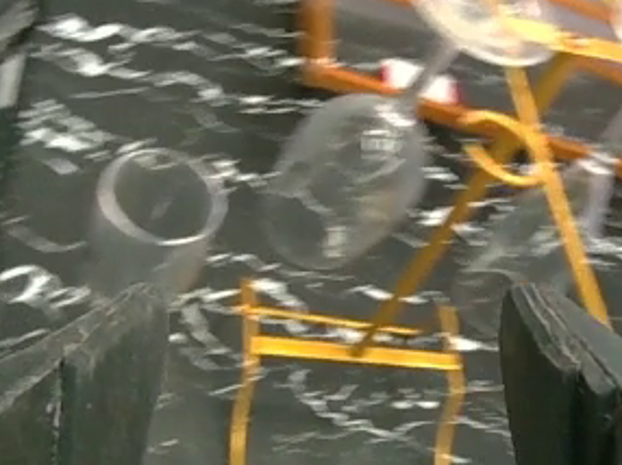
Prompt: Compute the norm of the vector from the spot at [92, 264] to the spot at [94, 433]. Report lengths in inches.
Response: about 20 in

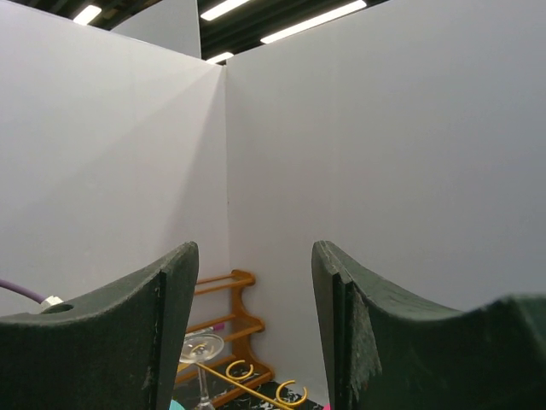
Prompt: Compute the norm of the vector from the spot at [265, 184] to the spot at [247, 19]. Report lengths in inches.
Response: about 106 in

